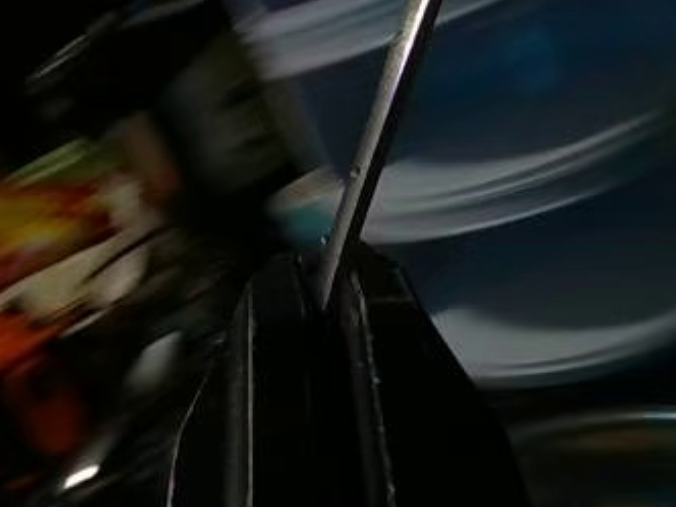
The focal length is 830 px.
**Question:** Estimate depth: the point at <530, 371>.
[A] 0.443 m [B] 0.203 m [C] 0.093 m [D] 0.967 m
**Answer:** A

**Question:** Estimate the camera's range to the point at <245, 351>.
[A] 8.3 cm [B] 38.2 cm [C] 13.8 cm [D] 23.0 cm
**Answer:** A

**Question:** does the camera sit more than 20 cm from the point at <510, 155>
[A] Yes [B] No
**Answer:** A

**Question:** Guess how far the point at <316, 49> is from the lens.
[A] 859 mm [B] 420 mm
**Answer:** B

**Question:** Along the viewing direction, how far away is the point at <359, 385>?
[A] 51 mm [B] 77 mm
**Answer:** B

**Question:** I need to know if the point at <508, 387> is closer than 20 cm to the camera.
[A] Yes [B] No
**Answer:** B

